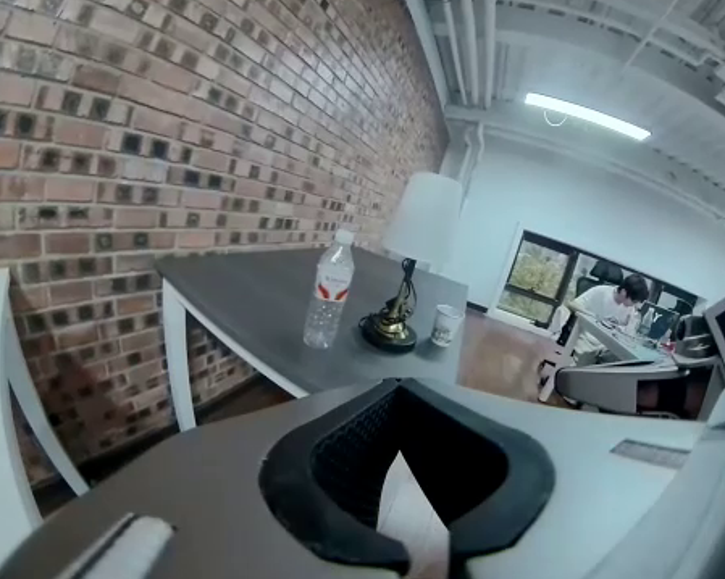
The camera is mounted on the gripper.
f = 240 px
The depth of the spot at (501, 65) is 1.57 m.
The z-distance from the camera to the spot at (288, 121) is 0.76 m.
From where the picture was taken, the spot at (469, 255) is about 3.09 m away.
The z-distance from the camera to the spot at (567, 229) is 2.54 m.
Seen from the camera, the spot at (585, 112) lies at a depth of 1.18 m.
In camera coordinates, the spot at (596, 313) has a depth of 1.50 m.
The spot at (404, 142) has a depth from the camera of 1.69 m.
